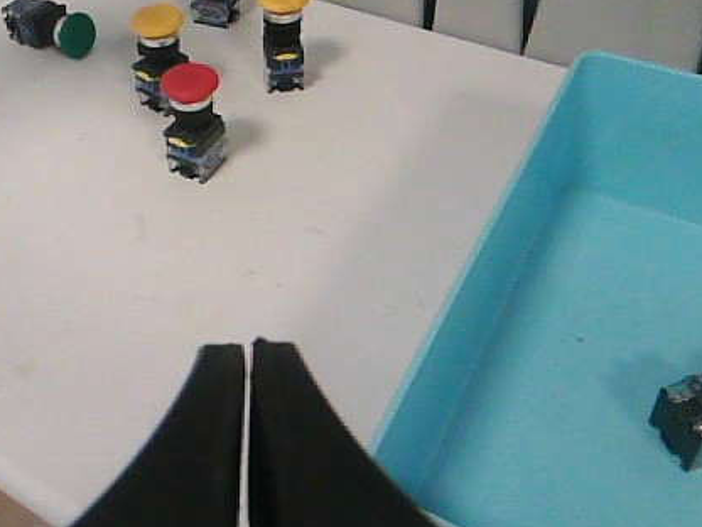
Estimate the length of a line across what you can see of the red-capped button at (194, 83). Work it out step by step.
Physical span ≈ 3.8 cm
Opposite edges: (161, 83), (218, 83)
Span in pixels = 218 − 161 = 57 px
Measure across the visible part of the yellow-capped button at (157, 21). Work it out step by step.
Physical span ≈ 3.8 cm
Opposite edges: (130, 21), (183, 21)
Span in pixels = 183 − 130 = 53 px
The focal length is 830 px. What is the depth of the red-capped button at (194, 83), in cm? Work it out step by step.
Depth = focal length × physical span / span in pixels = 830 × 3.8 / 57 = 55.3 cm
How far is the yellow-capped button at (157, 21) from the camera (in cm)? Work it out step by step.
Depth = focal length × physical span / span in pixels = 830 × 3.8 / 53 = 59.5 cm
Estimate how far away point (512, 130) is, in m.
0.614
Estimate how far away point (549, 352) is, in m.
0.463
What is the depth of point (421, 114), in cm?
63.4
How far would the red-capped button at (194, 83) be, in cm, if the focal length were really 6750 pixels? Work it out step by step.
Depth = focal length × physical span / span in pixels = 6750 × 3.8 / 57 = 450.0 cm
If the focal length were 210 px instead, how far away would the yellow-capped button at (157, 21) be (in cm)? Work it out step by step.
Depth = focal length × physical span / span in pixels = 210 × 3.8 / 53 = 15.1 cm
